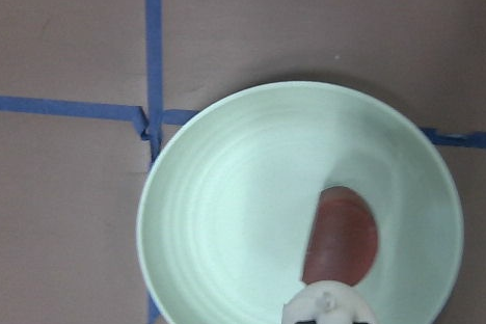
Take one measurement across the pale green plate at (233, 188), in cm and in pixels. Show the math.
Real size ≈ 19.6 cm
Edges: (139, 249), (458, 199)
Size in pixels = √((458 - 139)² + (249 - 199)²) = 323 px
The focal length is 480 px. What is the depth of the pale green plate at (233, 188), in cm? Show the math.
Distance from the camera = focal length · real size / size in pixels = 480 · 19.6 / 323 = 29.1 cm
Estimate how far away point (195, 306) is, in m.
0.32
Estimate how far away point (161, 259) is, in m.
0.31
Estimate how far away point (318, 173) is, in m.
0.30
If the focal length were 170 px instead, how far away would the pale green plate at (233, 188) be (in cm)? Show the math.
Distance from the camera = focal length · real size / size in pixels = 170 · 19.6 / 323 = 10.3 cm
